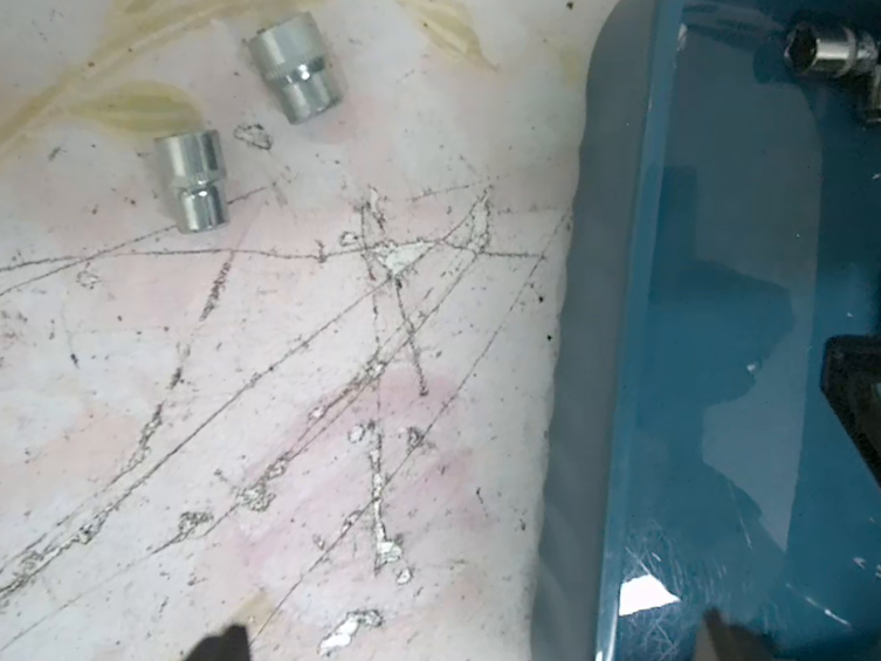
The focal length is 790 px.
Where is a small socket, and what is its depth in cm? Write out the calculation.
Position in the image: (190, 162)
Edge pixels: (183, 134), (201, 230)
Span in the image = √((201 - 183)² + (230 - 134)²) = 98 px
Real span ≈ 2.3 cm
Depth = focal length × real span / span in the image = 790 × 2.3 / 98 = 18.5 cm
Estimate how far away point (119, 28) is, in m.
0.202
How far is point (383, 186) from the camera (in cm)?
22.2
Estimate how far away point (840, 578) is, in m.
0.266
